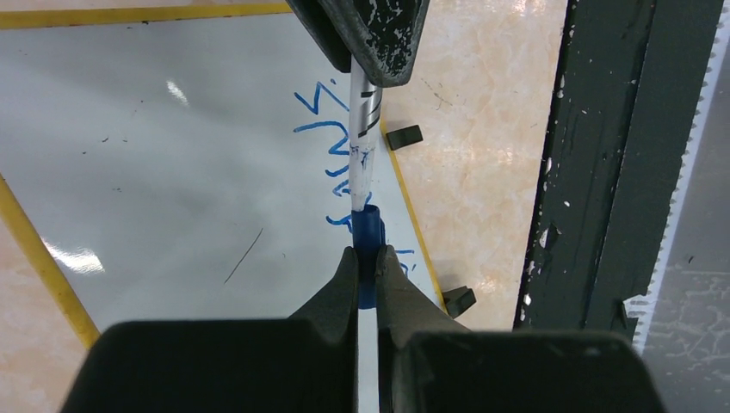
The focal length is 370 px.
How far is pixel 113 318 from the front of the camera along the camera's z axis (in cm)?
14.5

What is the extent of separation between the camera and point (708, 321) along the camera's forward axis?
0.355m

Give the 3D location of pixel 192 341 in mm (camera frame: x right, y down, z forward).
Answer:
(-17, 13, 35)

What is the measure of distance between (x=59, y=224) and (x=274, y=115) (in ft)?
0.361

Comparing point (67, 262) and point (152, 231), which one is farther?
point (152, 231)

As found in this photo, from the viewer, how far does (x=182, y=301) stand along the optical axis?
164 mm

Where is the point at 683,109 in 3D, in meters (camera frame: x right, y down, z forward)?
(0.259, -0.080, 0.304)

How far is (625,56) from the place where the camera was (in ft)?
0.966

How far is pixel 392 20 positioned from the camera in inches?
3.71

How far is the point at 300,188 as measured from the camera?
0.709 ft

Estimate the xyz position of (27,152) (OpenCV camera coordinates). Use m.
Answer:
(-0.121, -0.019, 0.130)

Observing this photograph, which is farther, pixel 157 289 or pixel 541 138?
pixel 541 138

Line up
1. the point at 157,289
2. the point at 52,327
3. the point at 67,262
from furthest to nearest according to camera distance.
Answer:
1. the point at 52,327
2. the point at 157,289
3. the point at 67,262

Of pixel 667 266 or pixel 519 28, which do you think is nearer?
pixel 519 28

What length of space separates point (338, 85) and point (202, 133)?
0.332 feet

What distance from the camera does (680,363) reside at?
1.202 ft

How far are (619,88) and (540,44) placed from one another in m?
0.077

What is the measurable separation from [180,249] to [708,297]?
0.450 meters

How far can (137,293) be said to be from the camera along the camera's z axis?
151 mm

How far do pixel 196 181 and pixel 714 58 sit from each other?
0.393 meters

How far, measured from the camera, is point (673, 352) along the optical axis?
36.3 cm

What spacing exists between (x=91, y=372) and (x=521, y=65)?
325 millimetres

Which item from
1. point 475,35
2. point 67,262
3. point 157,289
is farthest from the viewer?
point 475,35
